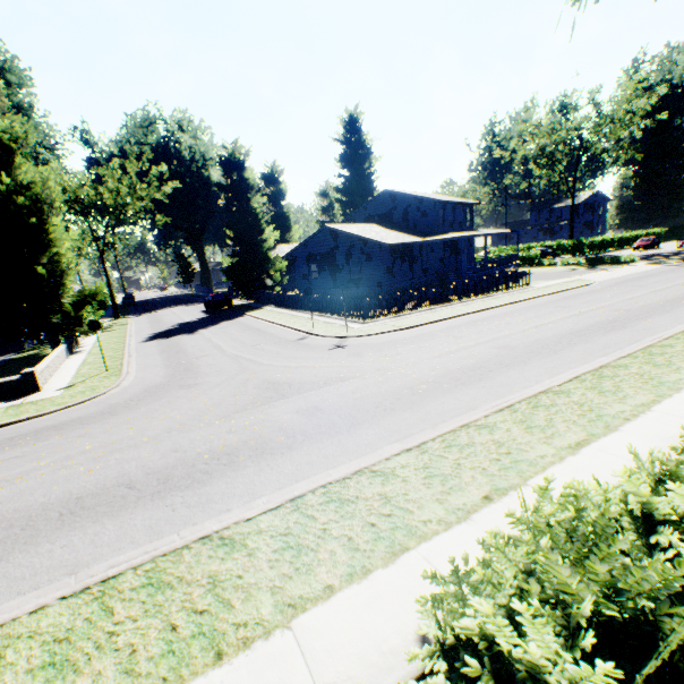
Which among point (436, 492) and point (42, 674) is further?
point (436, 492)

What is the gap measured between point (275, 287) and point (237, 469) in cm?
3263

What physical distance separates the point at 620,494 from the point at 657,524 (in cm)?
35

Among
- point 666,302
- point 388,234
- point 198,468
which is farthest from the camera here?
point 388,234

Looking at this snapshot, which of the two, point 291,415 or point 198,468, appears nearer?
point 198,468

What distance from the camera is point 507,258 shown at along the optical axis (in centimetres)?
3926

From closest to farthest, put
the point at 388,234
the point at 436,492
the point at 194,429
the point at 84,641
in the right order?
the point at 84,641
the point at 436,492
the point at 194,429
the point at 388,234

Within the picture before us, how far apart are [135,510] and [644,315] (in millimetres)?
19432

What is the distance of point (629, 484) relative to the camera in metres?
3.58

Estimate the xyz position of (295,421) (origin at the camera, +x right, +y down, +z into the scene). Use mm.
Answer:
(-1188, 1995, 9002)

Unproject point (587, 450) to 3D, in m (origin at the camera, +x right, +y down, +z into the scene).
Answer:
(4.29, 1.90, 6.42)

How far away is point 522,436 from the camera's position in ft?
23.2

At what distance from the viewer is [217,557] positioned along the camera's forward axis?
4835mm

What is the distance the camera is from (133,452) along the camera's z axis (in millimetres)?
8285

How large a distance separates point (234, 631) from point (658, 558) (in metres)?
3.94

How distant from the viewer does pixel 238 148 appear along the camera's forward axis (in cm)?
3582

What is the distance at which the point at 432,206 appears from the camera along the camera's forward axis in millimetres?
36214

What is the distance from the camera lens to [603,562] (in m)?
2.76

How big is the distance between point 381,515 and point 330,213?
226ft

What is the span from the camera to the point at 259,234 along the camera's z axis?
36981 millimetres

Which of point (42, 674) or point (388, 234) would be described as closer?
point (42, 674)

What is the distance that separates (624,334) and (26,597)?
17145 millimetres

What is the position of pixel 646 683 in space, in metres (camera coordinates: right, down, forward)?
(2.12, 2.39, 2.54)
